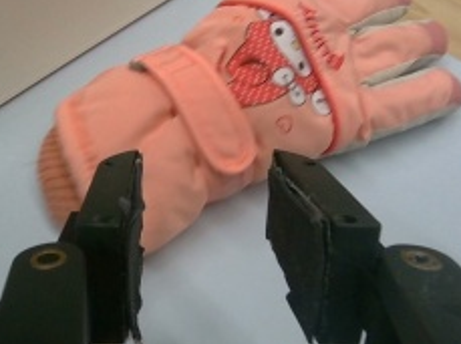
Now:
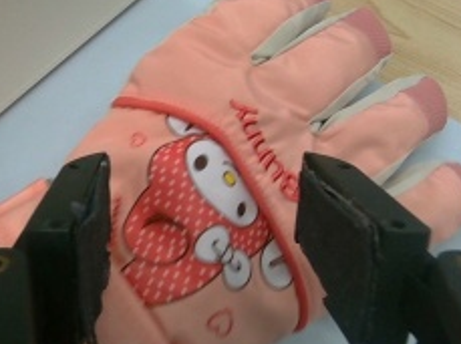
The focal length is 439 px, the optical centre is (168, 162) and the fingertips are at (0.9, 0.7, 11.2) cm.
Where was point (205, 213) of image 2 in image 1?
[280, 59]
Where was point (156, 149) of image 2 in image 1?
[250, 22]
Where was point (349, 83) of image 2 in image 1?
[377, 10]
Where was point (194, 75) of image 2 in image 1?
out of view
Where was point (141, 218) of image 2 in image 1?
[238, 62]
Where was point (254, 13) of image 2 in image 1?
out of view
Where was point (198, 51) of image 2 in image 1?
out of view
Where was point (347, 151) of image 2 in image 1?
[371, 51]
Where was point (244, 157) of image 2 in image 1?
[305, 37]
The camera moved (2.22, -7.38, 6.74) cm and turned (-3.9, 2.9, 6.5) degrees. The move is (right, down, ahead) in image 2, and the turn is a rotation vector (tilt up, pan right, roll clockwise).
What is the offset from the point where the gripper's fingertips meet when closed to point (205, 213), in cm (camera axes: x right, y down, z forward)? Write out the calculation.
Same point in image 1: (280, 59)
Lens distortion: small
Corrected for the turn = (280, 59) rotated by (3.9, -2.9, -6.5) degrees = (244, 17)
Shift in y = 17 - 213 = -196 px
Pixels from centre = 17 - 162 = -145 px
Depth = (focal length * move down - pixels from centre * move ahead) / shift = (439 * (-7.38) - (-145) * 6.74) / (-196) = (-3239.82 - (-977.3)) / (-196) = -2262.52 / (-196) = 11.5 cm
Right of the camera = (x - centre x) * depth / focal length = (205 - 168) * 11.5 / 439 = 1.0 cm
Down from the camera = (y - centre y) * depth / focal length = (213 - 162) * 11.5 / 439 = 1.3 cm
Offset = (right, down, depth) - fingertips = (1.0, 1.3, 11.5) - (0.9, 0.7, 11.2) = (0.1, 0.6, 0.3) cm
Between the fingers? yes
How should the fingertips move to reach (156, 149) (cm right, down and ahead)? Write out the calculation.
Same point in image 1: (250, 22)
Lens distortion: small
Corrected for the turn = (250, 22) rotated by (3.9, -2.9, -6.5) degrees = (211, -18)
Shift in y = -18 - 149 = -167 px
Pixels from centre = -18 - 162 = -180 px
Depth = (focal length * move down - pixels from centre * move ahead) / shift = (439 * (-7.38) - (-180) * 6.74) / (-167) = (-3239.82 - (-1213.2)) / (-167) = -2026.62 / (-167) = 12.1 cm
Right of the camera = (x - centre x) * depth / focal length = (156 - 168) * 12.1 / 439 = -0.3 cm
Down from the camera = (y - centre y) * depth / focal length = (149 - 162) * 12.1 / 439 = -0.4 cm
Offset = (right, down, depth) - fingertips = (-0.3, -0.4, 12.1) - (0.9, 0.7, 11.2) = (-1.2, -1.1, 0.9) cm
Between the fingers? maybe
